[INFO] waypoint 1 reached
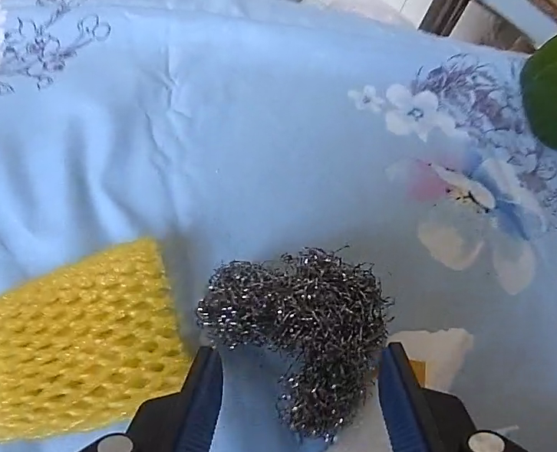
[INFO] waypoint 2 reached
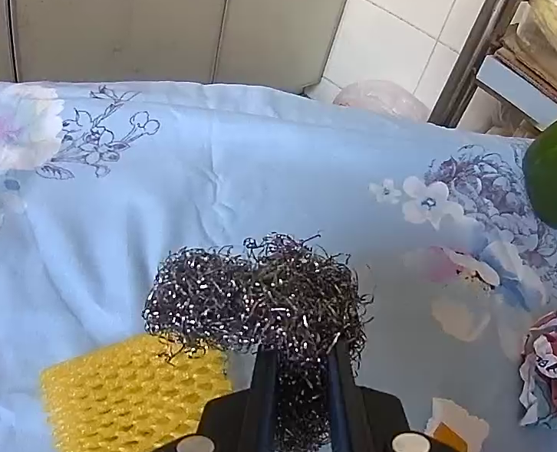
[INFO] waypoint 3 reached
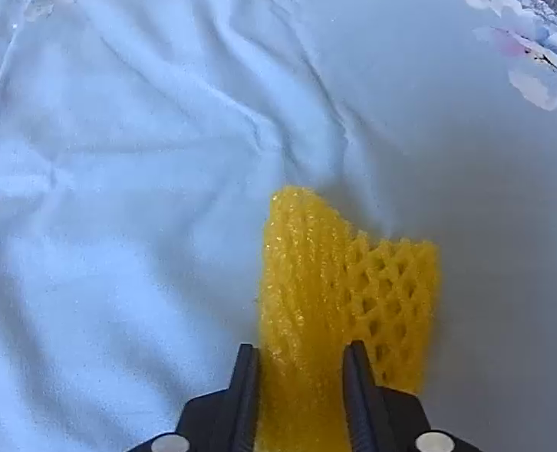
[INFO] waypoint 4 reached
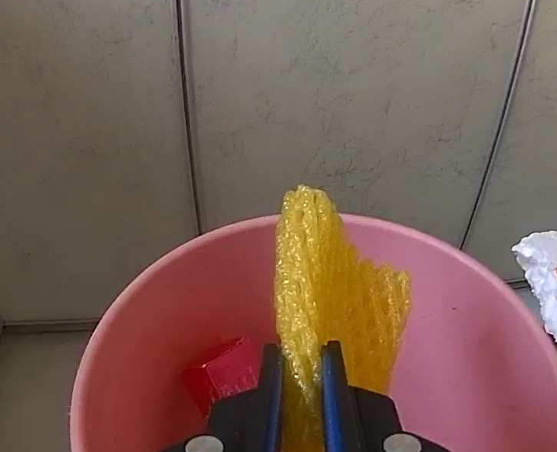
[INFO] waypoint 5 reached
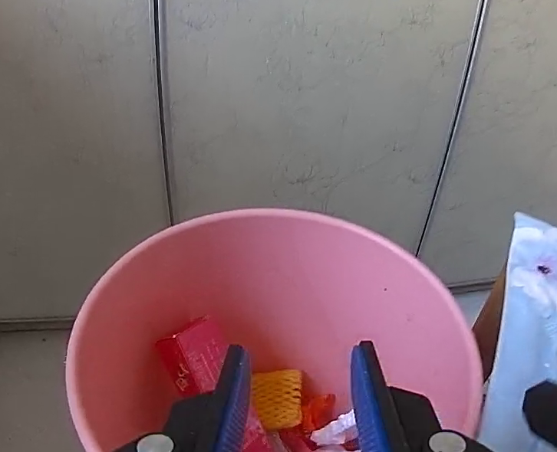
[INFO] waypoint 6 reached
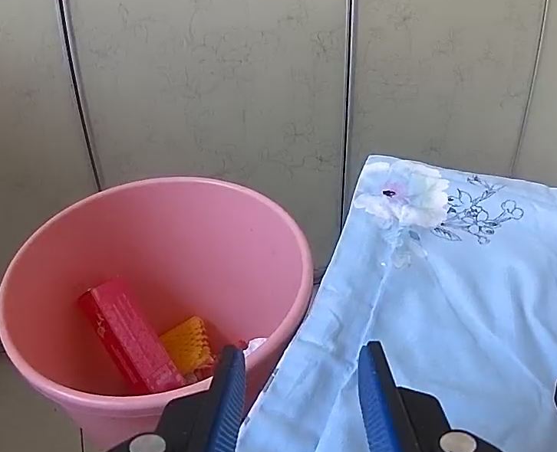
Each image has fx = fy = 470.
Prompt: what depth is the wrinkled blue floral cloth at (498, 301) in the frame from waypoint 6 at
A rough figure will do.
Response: 0.29 m

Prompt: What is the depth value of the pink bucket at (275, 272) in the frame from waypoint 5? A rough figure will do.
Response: 0.34 m

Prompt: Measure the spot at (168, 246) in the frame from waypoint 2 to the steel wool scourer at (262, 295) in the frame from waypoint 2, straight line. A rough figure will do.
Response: 0.13 m

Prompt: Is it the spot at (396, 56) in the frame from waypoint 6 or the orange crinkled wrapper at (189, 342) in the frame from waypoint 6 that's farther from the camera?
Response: the spot at (396, 56) in the frame from waypoint 6

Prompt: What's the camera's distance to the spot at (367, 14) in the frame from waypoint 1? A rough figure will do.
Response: 0.87 m

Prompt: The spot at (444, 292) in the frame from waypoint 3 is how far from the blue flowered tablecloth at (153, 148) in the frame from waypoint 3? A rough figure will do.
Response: 0.12 m

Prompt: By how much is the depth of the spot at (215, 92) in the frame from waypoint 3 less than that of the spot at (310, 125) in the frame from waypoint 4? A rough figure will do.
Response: 0.35 m

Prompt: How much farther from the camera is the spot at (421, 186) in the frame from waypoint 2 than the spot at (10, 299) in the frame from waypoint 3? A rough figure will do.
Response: 0.19 m

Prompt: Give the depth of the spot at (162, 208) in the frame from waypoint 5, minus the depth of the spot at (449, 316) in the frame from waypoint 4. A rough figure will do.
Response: 0.38 m

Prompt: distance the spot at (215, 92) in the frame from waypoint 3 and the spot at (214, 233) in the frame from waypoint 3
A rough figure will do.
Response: 0.06 m

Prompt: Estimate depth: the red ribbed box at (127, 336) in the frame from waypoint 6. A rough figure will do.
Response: 0.38 m

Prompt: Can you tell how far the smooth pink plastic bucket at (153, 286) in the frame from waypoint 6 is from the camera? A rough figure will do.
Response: 0.43 m

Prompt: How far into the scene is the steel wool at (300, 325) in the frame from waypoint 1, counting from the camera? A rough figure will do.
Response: 0.14 m

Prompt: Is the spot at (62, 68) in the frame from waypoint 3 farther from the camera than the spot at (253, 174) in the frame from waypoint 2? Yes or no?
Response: no

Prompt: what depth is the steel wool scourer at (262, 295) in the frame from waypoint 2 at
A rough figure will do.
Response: 0.12 m

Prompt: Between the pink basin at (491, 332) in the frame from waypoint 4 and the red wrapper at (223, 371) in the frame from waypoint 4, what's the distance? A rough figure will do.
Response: 0.15 m

